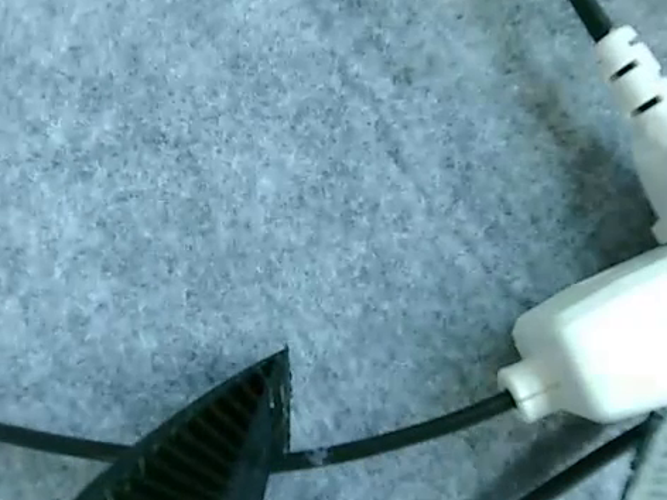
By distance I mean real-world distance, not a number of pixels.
The distance separating pixel (240, 338) and pixel (112, 151) is roughly 0.047 m.
Pixel (136, 239) appears at a camera distance of 0.130 m.
In camera coordinates, pixel (444, 239) has a depth of 0.132 m.
